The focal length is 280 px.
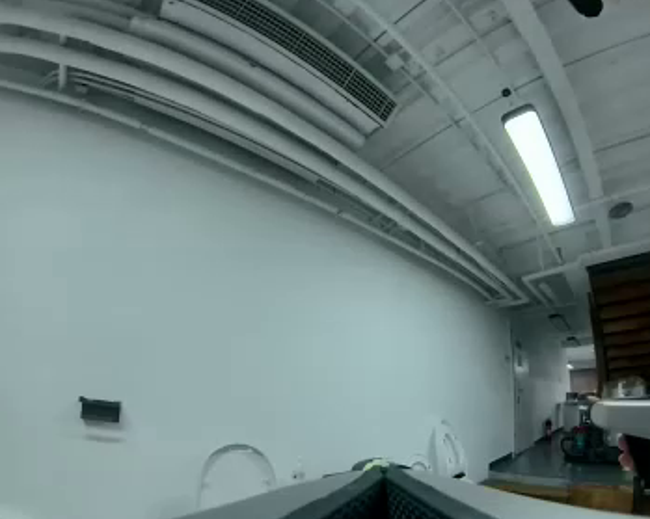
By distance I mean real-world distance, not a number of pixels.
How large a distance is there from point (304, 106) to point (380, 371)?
1702 millimetres

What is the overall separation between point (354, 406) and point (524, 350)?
348.3 centimetres

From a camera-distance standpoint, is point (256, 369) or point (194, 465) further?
point (256, 369)

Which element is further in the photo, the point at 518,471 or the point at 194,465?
the point at 518,471

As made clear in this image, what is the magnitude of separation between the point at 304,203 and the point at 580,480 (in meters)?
3.634

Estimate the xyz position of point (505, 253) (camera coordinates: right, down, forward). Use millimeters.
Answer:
(1953, -148, 2734)

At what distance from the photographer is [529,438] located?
2.946 metres

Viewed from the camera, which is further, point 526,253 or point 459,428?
point 526,253

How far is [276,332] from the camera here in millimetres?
1549

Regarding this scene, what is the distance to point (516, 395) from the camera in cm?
302.5

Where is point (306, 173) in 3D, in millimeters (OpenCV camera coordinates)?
(-127, -565, 1915)

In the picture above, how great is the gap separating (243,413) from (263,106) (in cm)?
152.3

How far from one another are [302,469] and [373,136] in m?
2.101

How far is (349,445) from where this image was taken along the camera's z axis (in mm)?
1484

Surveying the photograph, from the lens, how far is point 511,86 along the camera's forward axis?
136.8cm

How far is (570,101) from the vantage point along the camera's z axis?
1.161 m

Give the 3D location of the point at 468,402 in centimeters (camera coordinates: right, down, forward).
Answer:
(142.7, 140.1, 230.7)

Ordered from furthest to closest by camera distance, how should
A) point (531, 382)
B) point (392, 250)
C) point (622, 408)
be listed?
point (531, 382), point (392, 250), point (622, 408)

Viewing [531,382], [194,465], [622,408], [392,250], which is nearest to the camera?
[622,408]

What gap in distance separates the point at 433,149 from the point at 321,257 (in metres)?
1.088

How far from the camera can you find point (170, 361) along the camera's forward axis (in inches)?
47.60

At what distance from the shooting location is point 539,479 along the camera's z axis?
178.5 centimetres

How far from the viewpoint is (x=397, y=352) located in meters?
1.999
